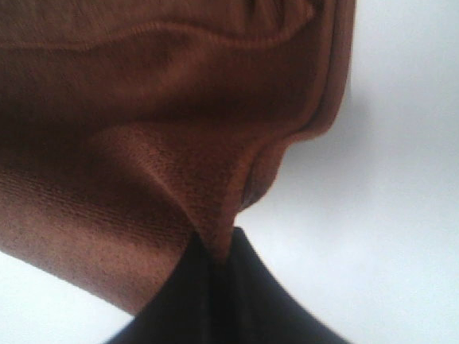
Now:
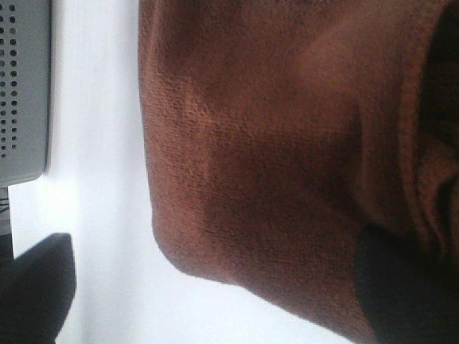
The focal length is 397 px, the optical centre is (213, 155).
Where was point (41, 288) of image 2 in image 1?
on the gripper
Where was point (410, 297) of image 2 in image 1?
on the gripper
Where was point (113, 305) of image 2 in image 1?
out of view
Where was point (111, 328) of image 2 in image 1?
out of view
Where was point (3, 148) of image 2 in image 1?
out of view
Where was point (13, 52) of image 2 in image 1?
out of view
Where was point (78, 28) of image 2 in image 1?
out of view
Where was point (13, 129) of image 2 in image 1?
out of view
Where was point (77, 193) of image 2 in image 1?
out of view
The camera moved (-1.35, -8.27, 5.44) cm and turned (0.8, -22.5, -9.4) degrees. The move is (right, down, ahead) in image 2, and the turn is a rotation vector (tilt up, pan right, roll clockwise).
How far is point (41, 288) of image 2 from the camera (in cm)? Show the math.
In image 1: it moves with the camera, so can't triangulate
Depth by eye: about 9.7 cm
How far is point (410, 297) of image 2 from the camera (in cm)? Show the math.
In image 1: it moves with the camera, so can't triangulate
Depth by eye: about 9.3 cm
